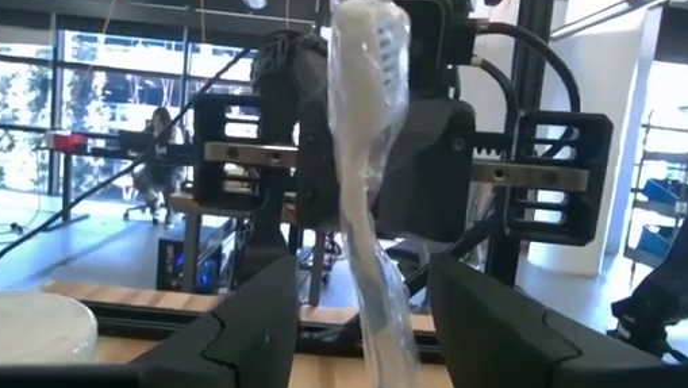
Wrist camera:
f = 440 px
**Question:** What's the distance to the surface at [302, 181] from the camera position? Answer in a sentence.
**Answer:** The surface at [302, 181] lies at roughly 0.19 metres from the camera.

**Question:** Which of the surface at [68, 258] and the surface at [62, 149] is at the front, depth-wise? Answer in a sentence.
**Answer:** Between the surface at [68, 258] and the surface at [62, 149], the one closer to the camera is the surface at [68, 258].

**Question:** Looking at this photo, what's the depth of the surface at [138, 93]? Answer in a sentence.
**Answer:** The distance from the camera to the surface at [138, 93] is 4.47 metres.

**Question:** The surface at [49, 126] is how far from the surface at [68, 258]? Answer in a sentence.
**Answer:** The straight-line distance between the surface at [68, 258] and the surface at [49, 126] is 1.90 metres.

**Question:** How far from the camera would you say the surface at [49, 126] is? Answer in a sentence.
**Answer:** The surface at [49, 126] is at a depth of 4.42 metres.

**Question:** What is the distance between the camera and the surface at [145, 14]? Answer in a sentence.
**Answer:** The estimated depth of the surface at [145, 14] from the camera is 4.35 metres.

